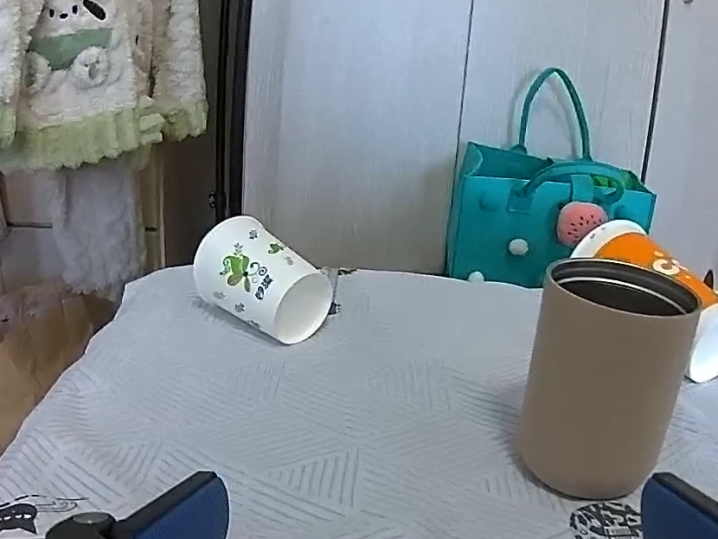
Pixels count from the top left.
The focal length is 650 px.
Q: Suppose the robot wants the tan cup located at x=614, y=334 to leave its view as fast as possible. Should it rotate the camera left or right?
A: left
Q: If a grasp were aimed at the exact centre of this view, on which side of the gripper would the tan cup be, right or left?
A: right
